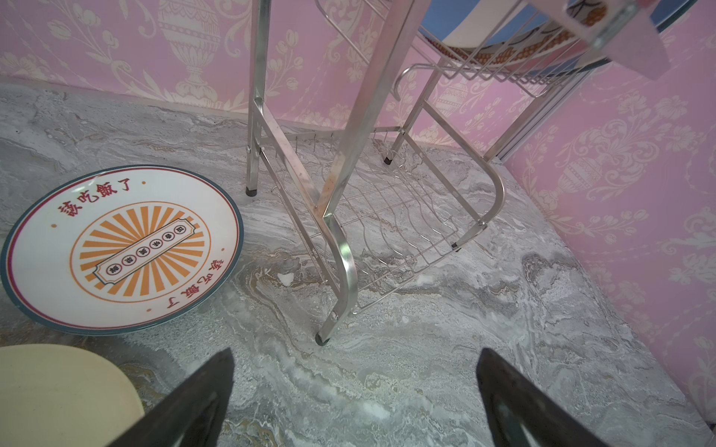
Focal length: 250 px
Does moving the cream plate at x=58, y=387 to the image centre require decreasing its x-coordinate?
no
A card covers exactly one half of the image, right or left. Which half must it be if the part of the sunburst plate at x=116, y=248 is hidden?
left
